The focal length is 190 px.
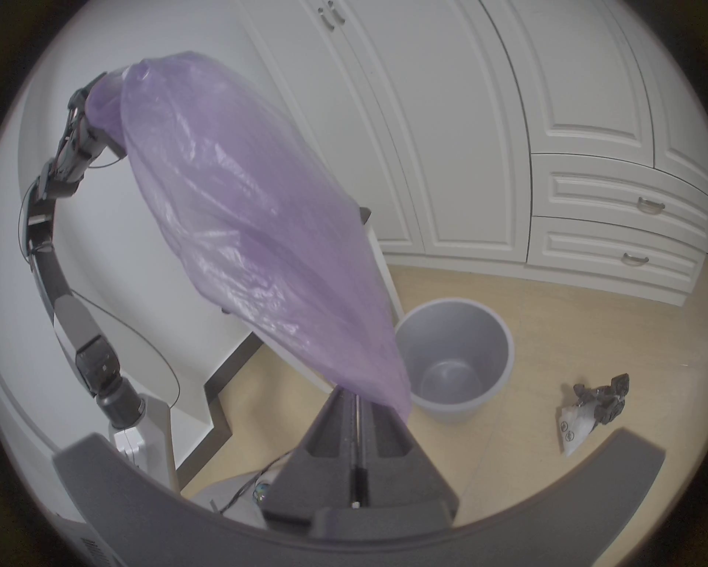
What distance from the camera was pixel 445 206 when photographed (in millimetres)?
599

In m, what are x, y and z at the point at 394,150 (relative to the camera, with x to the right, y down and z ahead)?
(0.134, -0.453, 0.559)

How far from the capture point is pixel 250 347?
870 millimetres

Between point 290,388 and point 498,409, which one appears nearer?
point 498,409

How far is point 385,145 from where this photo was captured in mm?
560

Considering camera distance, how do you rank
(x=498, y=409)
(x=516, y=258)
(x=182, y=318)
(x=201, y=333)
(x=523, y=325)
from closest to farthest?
(x=498, y=409)
(x=523, y=325)
(x=516, y=258)
(x=182, y=318)
(x=201, y=333)

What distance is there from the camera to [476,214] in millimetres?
547

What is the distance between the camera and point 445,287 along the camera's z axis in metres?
0.732

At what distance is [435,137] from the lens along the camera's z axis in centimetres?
45.3

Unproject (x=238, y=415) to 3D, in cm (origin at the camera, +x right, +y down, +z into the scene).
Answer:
(-48.9, 54.8, 62.4)

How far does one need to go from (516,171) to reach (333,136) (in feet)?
2.136

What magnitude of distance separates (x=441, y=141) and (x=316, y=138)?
51.7 centimetres

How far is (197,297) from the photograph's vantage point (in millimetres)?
688

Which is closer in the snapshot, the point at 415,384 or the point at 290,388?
the point at 415,384

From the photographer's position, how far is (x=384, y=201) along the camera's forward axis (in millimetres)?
739

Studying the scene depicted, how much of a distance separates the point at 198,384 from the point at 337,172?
115.8 cm

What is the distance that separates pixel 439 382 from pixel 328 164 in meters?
0.912

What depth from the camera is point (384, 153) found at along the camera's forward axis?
0.586 metres

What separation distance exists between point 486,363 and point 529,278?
44.8 centimetres

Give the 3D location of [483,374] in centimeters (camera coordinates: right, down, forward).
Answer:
(31.6, 22.1, 38.6)

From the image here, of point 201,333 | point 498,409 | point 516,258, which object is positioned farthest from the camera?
point 201,333

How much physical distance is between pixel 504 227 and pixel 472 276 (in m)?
0.252

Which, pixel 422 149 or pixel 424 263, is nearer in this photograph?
pixel 422 149
